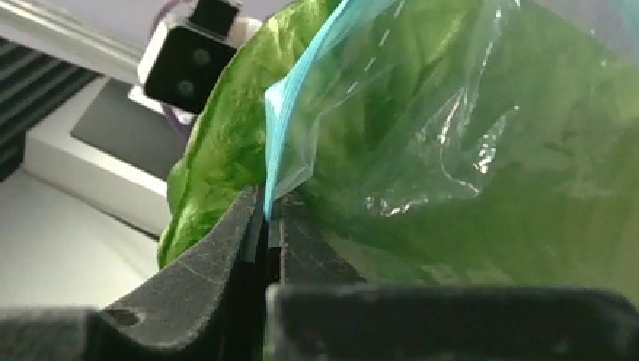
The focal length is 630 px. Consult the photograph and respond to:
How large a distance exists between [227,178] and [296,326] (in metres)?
0.12

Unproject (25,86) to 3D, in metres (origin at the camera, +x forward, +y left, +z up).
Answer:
(3.389, 1.624, 0.517)

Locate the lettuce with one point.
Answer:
(485, 152)

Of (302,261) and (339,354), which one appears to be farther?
(302,261)

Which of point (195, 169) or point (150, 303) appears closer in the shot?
point (150, 303)

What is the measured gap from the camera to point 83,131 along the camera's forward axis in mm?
1041

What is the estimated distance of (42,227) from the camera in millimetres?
3399

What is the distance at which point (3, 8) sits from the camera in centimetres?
83.6

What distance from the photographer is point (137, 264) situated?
3413mm

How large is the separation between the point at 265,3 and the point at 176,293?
0.70 meters

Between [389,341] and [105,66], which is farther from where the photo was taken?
[105,66]

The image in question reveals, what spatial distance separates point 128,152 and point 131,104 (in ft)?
0.28

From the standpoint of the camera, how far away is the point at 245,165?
156mm

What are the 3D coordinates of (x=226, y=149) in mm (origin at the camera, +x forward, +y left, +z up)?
(155, 23, 8)

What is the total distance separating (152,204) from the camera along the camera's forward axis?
3481 millimetres

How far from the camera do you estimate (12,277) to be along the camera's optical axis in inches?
123.97

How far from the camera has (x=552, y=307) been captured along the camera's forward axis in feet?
0.11

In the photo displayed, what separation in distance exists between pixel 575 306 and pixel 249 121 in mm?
127
